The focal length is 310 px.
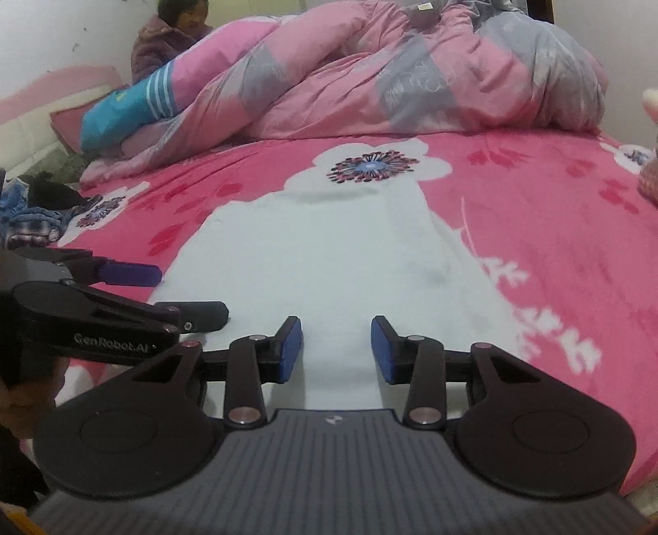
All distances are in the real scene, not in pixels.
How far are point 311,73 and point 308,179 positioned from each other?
1.278 feet

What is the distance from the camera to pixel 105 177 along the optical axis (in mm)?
695

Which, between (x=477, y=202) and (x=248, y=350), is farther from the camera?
(x=477, y=202)

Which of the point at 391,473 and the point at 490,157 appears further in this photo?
the point at 490,157

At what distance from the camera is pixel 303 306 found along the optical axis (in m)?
0.169

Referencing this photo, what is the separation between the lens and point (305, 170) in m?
0.478

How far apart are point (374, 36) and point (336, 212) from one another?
0.663 meters

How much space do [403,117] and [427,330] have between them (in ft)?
1.597

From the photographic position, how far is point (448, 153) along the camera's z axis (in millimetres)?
448

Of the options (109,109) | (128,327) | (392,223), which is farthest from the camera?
(109,109)

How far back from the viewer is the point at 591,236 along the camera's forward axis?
0.223 m

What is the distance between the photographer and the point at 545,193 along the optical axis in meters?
0.305

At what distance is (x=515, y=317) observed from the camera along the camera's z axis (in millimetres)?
173

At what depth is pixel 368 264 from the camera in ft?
0.654

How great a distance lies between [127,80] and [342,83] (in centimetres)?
146.6

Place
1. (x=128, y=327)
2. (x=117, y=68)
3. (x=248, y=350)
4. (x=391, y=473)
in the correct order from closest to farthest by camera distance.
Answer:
1. (x=391, y=473)
2. (x=248, y=350)
3. (x=128, y=327)
4. (x=117, y=68)

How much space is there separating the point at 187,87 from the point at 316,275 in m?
0.712

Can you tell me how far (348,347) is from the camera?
0.474 ft

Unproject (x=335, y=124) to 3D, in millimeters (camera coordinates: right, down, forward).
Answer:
(-2, -260, 577)

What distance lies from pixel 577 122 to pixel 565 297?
0.556 m

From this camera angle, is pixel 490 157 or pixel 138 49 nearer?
pixel 490 157

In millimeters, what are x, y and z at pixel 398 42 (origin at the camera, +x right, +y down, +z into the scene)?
(154, -526, 616)

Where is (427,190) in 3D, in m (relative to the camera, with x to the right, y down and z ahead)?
(0.108, -0.076, 0.348)
